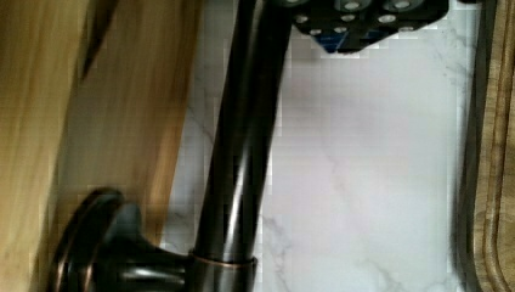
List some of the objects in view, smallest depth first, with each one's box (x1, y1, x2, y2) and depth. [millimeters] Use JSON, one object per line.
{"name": "light wooden board", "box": [474, 0, 515, 292], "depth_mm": 201}
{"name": "wooden cutting board", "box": [455, 0, 515, 292], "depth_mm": 202}

